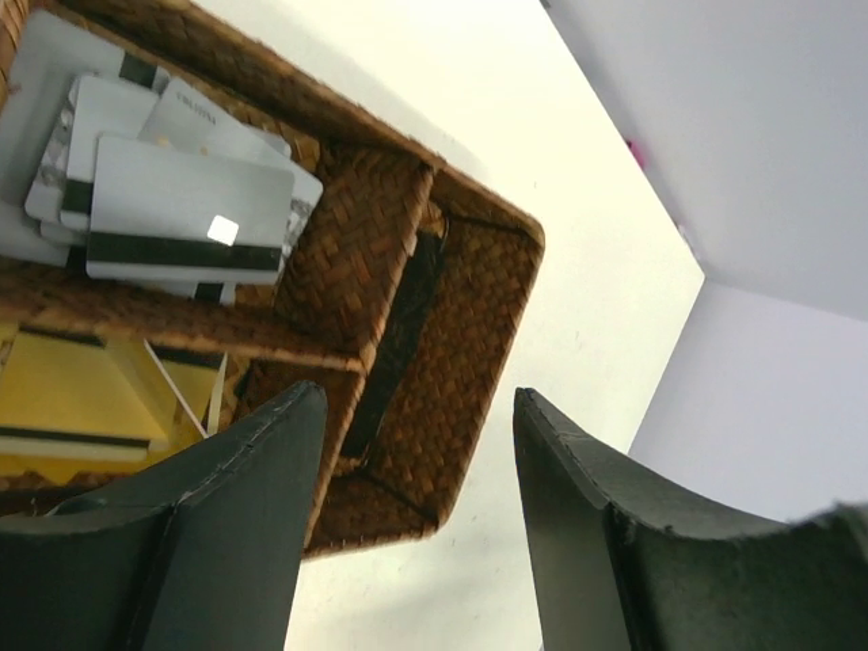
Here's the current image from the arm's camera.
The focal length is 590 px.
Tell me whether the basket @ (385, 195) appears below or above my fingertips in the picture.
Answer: above
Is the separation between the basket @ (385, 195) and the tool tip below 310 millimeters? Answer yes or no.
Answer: yes
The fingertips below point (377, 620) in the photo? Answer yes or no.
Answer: no
